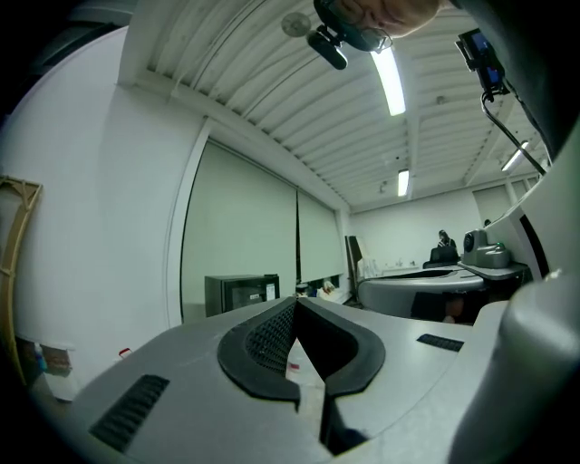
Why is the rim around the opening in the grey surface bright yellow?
It isn't yellow; the rim is black.
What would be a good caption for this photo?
A wide-angle peek across a workspace under bright strip lights.
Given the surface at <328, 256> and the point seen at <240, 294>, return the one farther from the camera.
surface at <328, 256>
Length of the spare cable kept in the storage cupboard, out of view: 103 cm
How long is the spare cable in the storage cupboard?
The spare cable is 103 cm long.
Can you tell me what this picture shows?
It's a fisheye view of a white-walled room with a ribbed ceiling, seen over a smooth grey surface with a black-rimmed opening, while part of a person's head leans in at the top.
